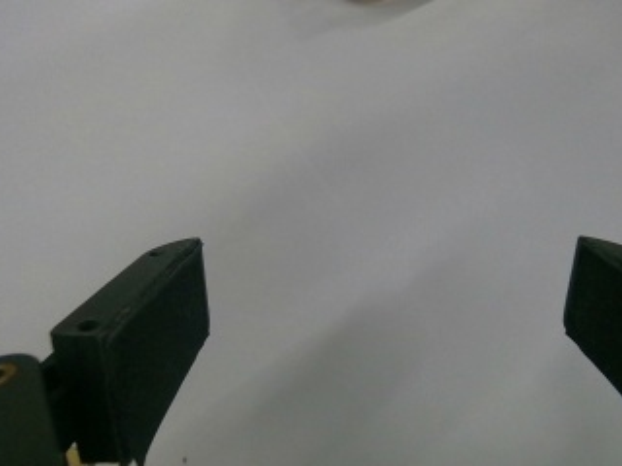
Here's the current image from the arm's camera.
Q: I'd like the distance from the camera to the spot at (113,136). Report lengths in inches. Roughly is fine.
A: 8 in.
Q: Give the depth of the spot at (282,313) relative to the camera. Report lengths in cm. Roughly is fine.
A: 15 cm.
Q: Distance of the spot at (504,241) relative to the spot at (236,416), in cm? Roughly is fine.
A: 11 cm.
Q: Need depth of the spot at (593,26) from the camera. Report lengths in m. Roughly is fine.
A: 0.22 m.
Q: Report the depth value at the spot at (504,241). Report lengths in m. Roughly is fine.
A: 0.15 m.
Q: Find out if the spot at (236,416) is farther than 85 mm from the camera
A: Yes.
